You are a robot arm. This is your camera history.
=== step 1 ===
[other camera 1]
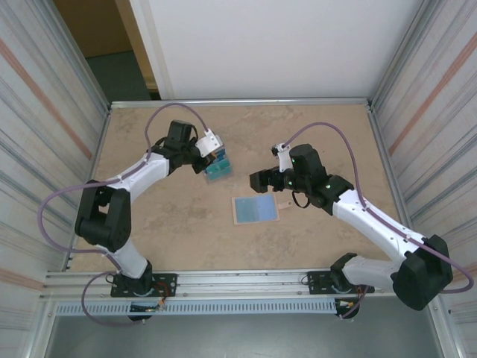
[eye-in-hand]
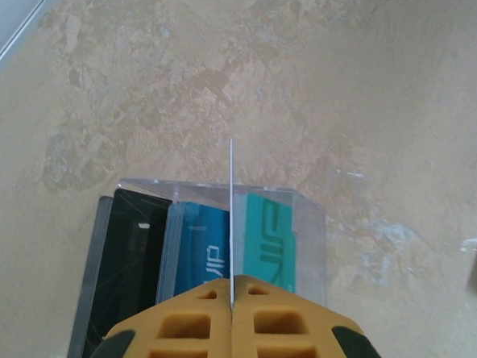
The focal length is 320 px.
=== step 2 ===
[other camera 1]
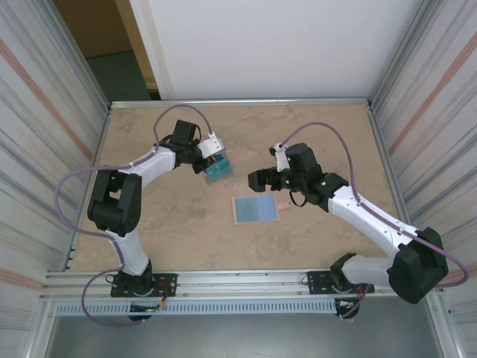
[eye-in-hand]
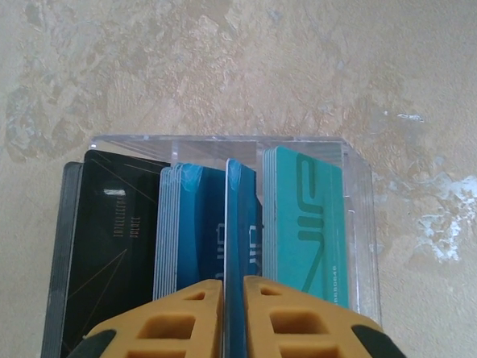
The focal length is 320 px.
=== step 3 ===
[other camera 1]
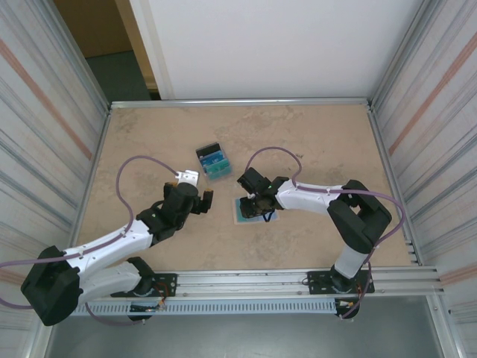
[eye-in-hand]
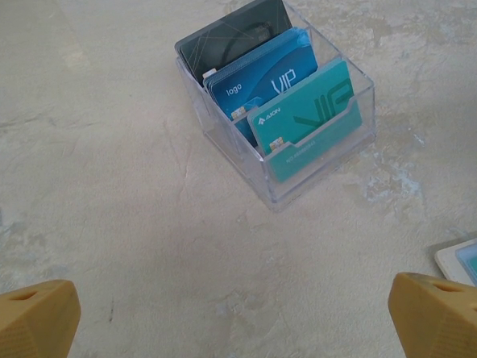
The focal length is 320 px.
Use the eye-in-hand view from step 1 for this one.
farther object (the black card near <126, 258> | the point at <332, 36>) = the point at <332, 36>
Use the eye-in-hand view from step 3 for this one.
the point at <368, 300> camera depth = 196 millimetres
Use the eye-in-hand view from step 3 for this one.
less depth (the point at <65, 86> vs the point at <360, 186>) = the point at <360, 186>
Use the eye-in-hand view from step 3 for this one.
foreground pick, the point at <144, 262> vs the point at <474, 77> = the point at <144, 262>
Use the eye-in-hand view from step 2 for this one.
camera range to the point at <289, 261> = 118 millimetres
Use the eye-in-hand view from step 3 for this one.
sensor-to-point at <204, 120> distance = 250 millimetres
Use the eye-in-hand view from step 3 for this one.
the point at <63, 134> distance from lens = 281 millimetres
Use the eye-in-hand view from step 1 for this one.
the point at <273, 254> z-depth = 180 millimetres
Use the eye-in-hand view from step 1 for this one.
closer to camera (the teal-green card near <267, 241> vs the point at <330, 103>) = the teal-green card near <267, 241>
